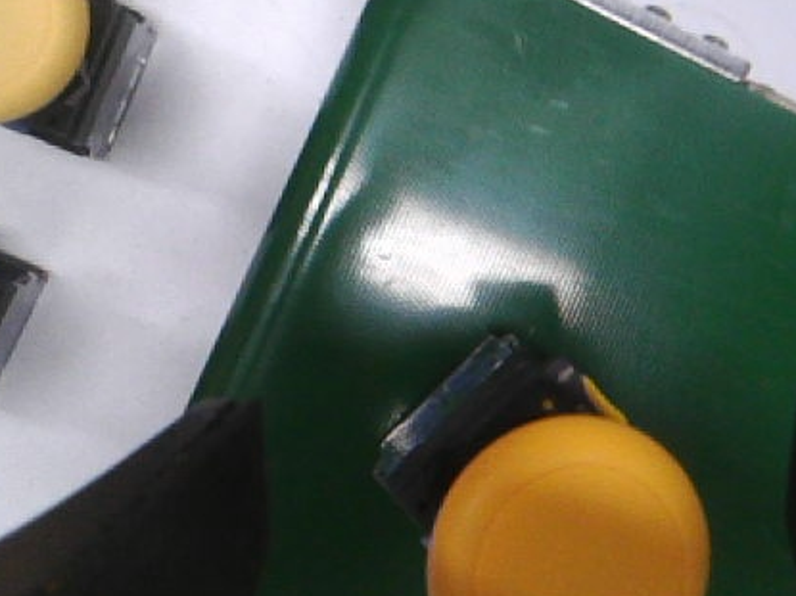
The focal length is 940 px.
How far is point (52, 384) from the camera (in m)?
0.243
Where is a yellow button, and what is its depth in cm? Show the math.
Location: (572, 543)
Opposite edges: (428, 564), (708, 564)
Size in pixels = 708 − 428 = 280 px
Physical size ≈ 3.8 cm
Distance from the camera = focal length × physical size ÷ size in pixels = 940 × 3.8 ÷ 280 = 12.8 cm
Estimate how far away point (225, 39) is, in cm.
24.8
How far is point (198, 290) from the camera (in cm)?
24.9
